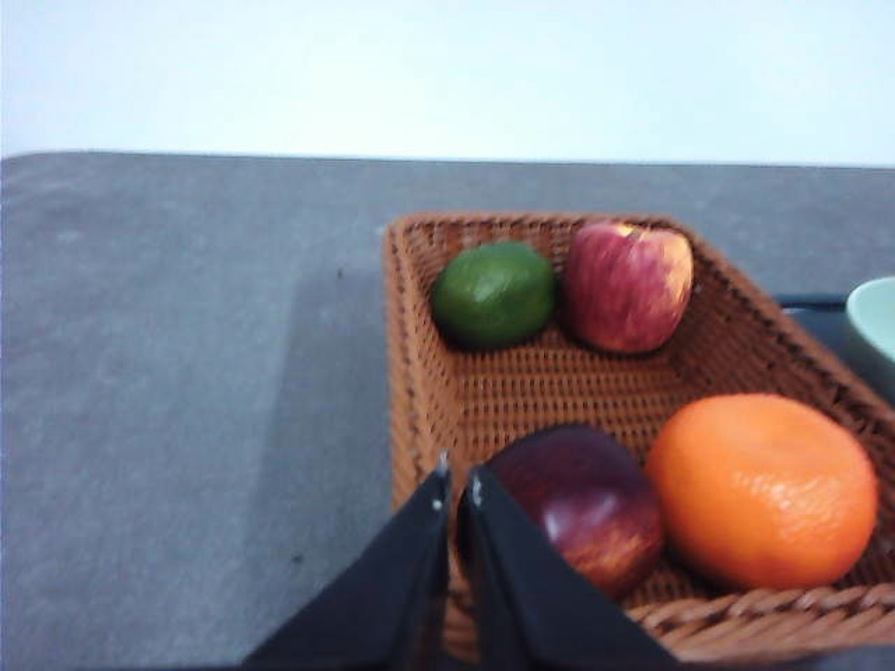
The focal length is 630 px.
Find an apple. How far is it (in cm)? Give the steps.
Position in the image: (629, 273)
Opposite edges: (564, 277), (688, 298)
Size in pixels = sqrt((688 - 564)**2 + (298 - 277)**2) = 126 px
Physical size ~ 6.8 cm
Distance from the camera = focal length * physical size / size in pixels = 630 * 6.8 / 126 = 34.0 cm
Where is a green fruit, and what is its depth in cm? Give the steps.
Position in the image: (495, 292)
Opposite edges: (432, 294), (555, 294)
Size in pixels = 555 - 432 = 123 px
Physical size ~ 7.0 cm
Distance from the camera = focal length * physical size / size in pixels = 630 * 7.0 / 123 = 35.9 cm
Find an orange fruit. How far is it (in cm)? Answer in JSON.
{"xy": [765, 488], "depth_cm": 20.9}
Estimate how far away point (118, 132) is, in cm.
66.6
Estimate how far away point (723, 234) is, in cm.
58.1
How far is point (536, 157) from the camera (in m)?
0.736
